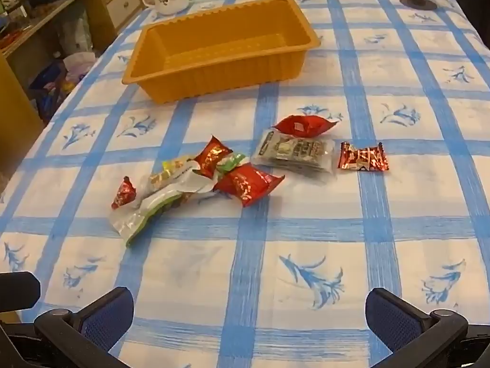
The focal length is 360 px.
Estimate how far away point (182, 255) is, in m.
0.343
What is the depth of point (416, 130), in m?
0.400
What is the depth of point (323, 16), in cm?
63.2
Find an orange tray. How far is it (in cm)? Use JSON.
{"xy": [215, 35], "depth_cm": 59.3}
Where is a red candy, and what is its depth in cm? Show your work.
Position in the image: (299, 126)
Opposite edges: (275, 125), (332, 127)
Size in the image = sqrt((332 - 275)**2 + (127 - 125)**2) = 57 px
Actual size ~ 6.7 cm
Distance = focal length * actual size / size in the image = 360 * 6.7 / 57 = 42.3 cm
